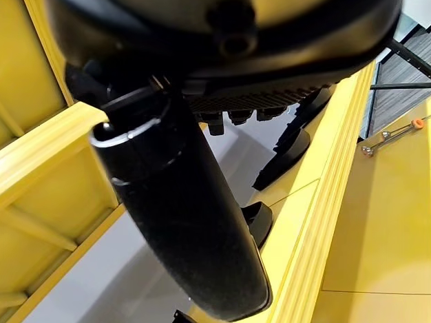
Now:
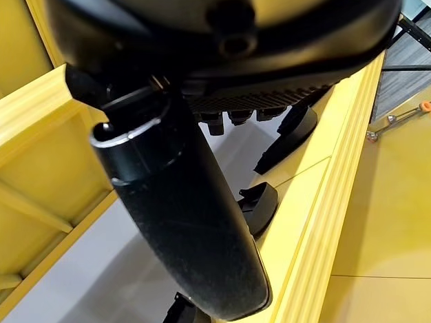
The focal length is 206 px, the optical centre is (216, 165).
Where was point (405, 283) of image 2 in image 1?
[401, 300]
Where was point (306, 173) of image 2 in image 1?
[298, 194]
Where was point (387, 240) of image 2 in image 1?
[383, 255]
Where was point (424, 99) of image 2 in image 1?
[418, 114]
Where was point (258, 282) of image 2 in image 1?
on the gripper
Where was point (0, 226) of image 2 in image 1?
[11, 248]
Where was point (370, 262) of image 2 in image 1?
[368, 278]
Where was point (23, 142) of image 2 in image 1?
[37, 174]
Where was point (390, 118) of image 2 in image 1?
[385, 134]
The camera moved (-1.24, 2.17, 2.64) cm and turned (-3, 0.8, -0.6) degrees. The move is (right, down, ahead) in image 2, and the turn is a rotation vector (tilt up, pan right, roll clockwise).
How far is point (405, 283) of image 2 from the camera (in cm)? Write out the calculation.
In image 1: (401, 300)
Lens distortion: small
With the camera's turn undone = (401, 300) rotated by (3, -0.8, 0.6) degrees = (389, 285)
Parallax in x = 389 - 405 = -16 px
Pixels from centre = 389 - 216 = 173 px
Depth = (focal length · move right - pixels from centre · move ahead) / parallax = (206 · (-1.24) - 173 · 2.64) / (-16) = (-255.44 - 456.72) / (-16) = -712.16 / (-16) = 44.5 cm
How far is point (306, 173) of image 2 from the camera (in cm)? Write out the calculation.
In image 1: (298, 194)
Lens distortion: small
With the camera's turn undone = (298, 194) rotated by (3, -0.8, 0.6) degrees = (294, 184)
Parallax in x = 294 - 306 = -12 px
Pixels from centre = 294 - 216 = 78 px
Depth = (focal length · move right - pixels from centre · move ahead) / parallax = (206 · (-1.24) - 78 · 2.64) / (-12) = (-255.44 - 205.92) / (-12) = -461.36 / (-12) = 38.4 cm
